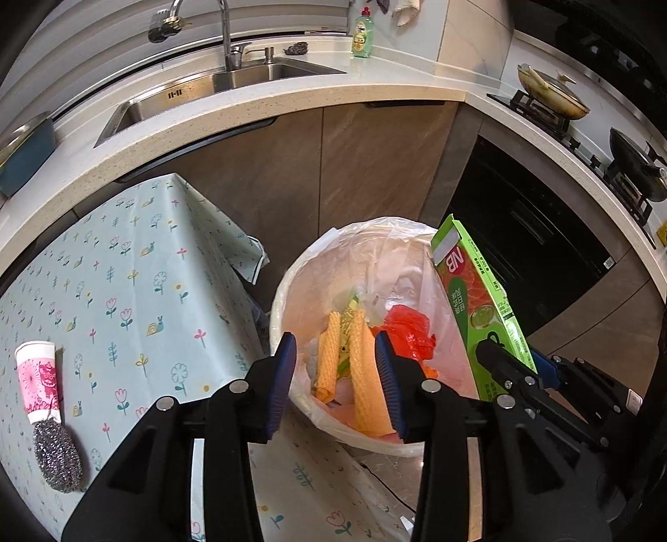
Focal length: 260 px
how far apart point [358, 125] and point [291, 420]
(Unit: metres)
Approximately 0.560 m.
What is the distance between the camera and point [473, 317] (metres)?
Roughly 0.154 m.
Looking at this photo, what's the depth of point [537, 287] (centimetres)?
That's 68.0 cm.
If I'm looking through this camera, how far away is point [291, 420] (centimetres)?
The depth is 18.5 cm.
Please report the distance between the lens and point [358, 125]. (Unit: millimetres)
508 mm.
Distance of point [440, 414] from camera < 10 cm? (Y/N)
Y
